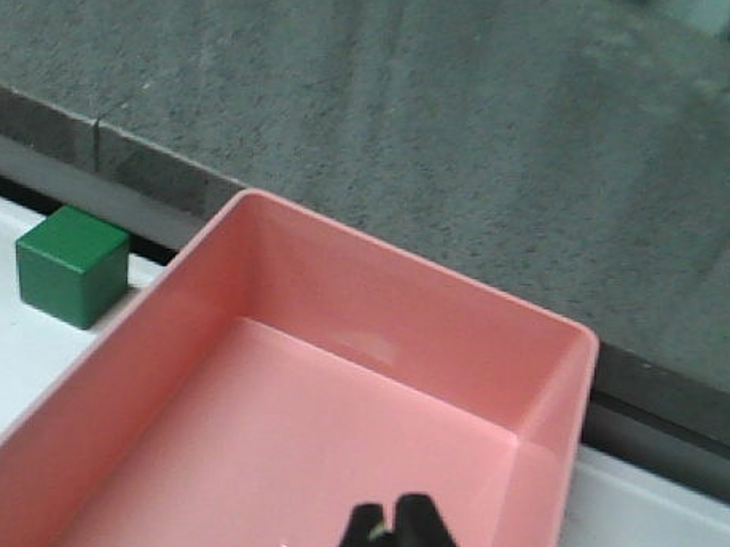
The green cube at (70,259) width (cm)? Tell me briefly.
The breadth of the green cube at (70,259) is about 7.1 cm.
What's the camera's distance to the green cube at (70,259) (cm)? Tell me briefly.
In camera coordinates, the green cube at (70,259) has a depth of 47.5 cm.
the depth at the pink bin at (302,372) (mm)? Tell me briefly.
The pink bin at (302,372) is at a depth of 516 mm.
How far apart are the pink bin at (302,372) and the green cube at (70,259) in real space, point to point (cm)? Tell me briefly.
From the pink bin at (302,372) to the green cube at (70,259) it is 15.7 cm.
